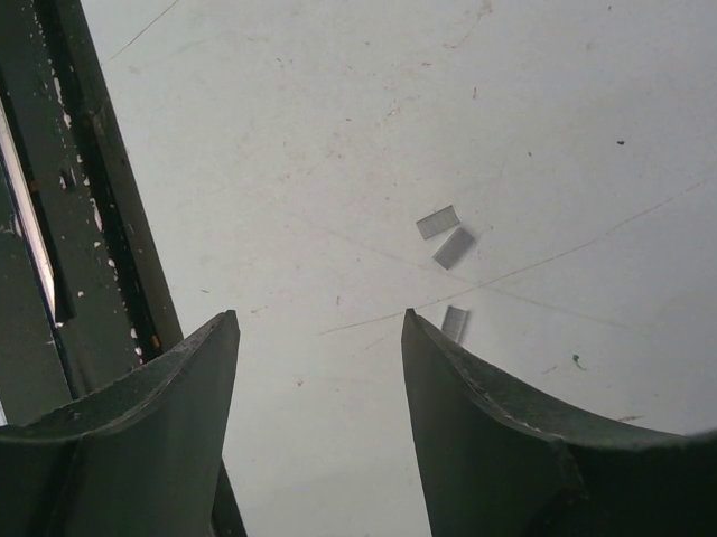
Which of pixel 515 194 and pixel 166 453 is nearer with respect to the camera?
pixel 166 453

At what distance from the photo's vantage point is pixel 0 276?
0.34 meters

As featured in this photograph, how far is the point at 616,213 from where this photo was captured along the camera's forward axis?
1.047 feet

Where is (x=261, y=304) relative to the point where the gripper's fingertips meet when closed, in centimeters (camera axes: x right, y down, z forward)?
(-5.5, 0.9, 18.5)

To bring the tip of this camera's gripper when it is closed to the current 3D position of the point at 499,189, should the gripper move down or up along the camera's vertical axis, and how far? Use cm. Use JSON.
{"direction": "up", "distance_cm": 6.9}

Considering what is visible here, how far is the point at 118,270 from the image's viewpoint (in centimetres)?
34.0

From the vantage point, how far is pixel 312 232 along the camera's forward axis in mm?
331

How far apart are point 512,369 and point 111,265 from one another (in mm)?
289

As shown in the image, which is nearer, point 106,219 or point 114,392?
point 114,392

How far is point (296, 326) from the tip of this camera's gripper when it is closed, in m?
0.19

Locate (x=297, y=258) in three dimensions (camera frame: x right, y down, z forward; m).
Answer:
(-0.043, -0.007, 0.332)

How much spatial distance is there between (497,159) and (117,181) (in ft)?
0.89

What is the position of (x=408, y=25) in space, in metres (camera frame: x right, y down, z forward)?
(0.033, -0.163, 0.325)

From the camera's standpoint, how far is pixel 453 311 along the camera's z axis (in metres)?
0.33

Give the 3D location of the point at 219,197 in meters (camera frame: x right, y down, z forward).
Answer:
(-0.099, -0.050, 0.335)

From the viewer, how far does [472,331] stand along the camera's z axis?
325 mm

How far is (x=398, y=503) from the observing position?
0.33 meters

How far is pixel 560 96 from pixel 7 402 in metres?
0.45

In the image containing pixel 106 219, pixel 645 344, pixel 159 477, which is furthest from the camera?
pixel 106 219

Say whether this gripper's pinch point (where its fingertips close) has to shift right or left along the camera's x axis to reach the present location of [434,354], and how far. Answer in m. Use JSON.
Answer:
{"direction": "right", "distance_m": 0.029}

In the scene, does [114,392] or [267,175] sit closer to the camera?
[114,392]

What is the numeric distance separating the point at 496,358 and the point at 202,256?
0.21 m

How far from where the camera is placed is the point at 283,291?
1.092 ft

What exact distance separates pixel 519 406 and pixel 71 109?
1.254ft

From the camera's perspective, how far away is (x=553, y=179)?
0.32 m

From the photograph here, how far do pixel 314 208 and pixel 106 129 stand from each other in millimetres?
168

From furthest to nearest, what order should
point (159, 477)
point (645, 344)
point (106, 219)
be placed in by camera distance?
1. point (106, 219)
2. point (645, 344)
3. point (159, 477)
